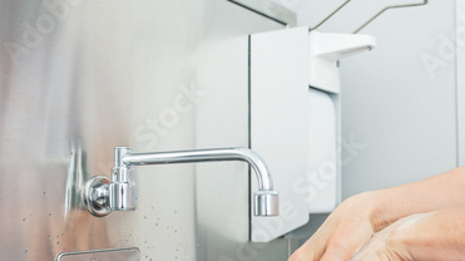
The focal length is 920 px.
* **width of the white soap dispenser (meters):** 0.11
